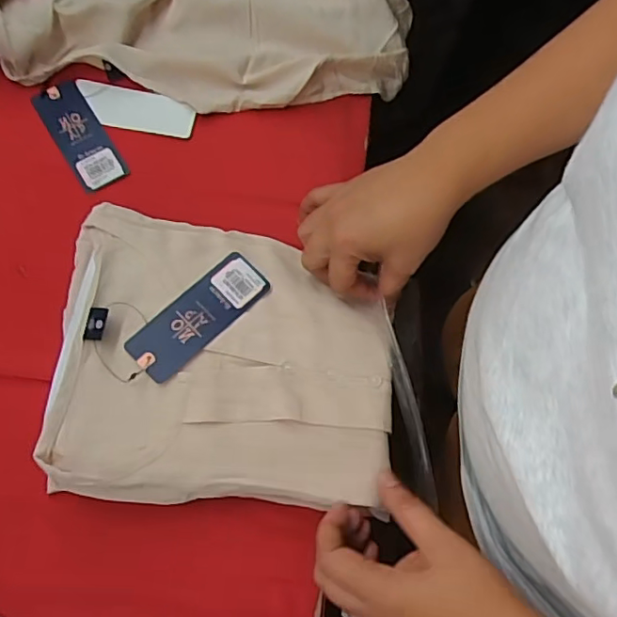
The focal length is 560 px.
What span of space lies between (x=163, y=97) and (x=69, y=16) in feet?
0.353

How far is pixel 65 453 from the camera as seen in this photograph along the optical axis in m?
0.405

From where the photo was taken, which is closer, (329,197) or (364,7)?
(329,197)

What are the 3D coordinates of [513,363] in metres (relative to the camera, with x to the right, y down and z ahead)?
(0.112, 0.030, 0.306)

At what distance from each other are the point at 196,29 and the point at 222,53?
42 mm

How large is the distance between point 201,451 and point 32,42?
41.4 centimetres

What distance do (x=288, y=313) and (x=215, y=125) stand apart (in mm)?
217

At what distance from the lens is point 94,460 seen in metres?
0.407

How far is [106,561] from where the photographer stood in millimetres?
437

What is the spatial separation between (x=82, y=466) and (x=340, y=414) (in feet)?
0.637

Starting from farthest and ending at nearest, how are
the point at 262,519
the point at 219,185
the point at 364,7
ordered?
the point at 364,7
the point at 219,185
the point at 262,519

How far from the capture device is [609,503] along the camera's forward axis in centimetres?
21.3

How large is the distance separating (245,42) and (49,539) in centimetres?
48.9

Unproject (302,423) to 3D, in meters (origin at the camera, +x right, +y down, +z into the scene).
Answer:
(-0.005, 0.089, 0.435)

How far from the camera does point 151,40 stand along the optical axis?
0.570 m

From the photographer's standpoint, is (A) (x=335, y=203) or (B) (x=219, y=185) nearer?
(A) (x=335, y=203)

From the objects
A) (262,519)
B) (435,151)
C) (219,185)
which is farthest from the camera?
(219,185)

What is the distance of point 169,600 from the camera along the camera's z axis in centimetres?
43.1

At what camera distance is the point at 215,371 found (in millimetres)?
441

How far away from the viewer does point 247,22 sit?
1.900ft

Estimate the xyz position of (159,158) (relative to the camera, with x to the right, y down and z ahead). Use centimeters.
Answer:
(-14.3, -14.3, 53.6)

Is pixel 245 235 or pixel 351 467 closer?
pixel 351 467

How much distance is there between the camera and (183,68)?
558mm
